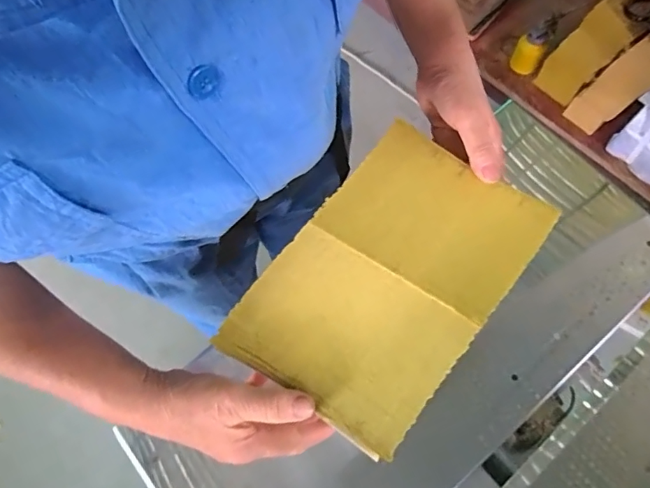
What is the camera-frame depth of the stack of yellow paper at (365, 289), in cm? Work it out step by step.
Edges: (507, 183), (336, 429)
Physical size parallel to the image plane ≈ 24.1 cm
Size in pixels = √((507 - 336)² + (429 - 183)²) = 300 px
Focal length ≈ 470 px
Depth = focal length · physical size / size in pixels = 470 · 24.1 / 300 = 37.8 cm
